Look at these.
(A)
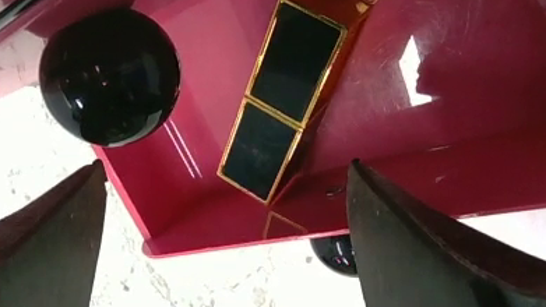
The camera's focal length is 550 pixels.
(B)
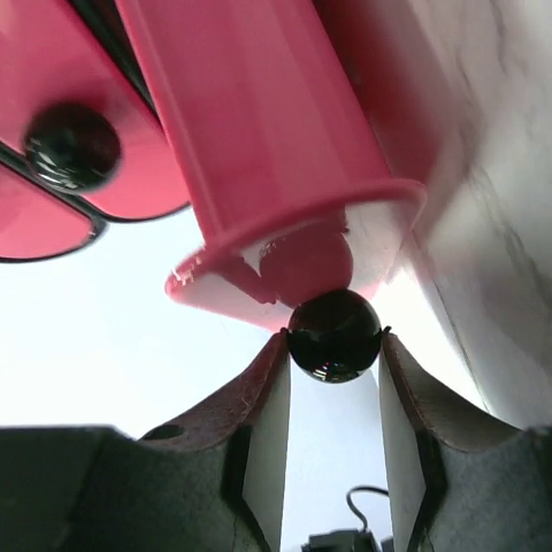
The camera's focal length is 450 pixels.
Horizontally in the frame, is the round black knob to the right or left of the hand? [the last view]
Left
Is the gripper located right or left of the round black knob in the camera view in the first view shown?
Right
